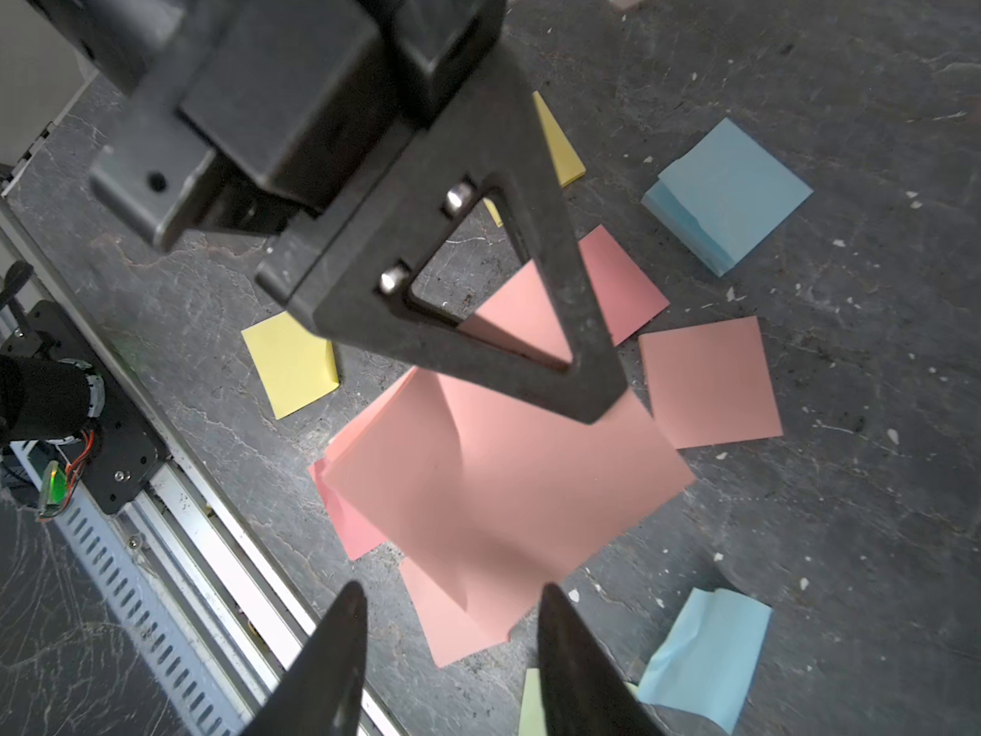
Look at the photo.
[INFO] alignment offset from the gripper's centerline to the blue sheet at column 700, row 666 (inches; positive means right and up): (6.1, -7.7)
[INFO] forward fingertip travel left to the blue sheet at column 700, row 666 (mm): 98
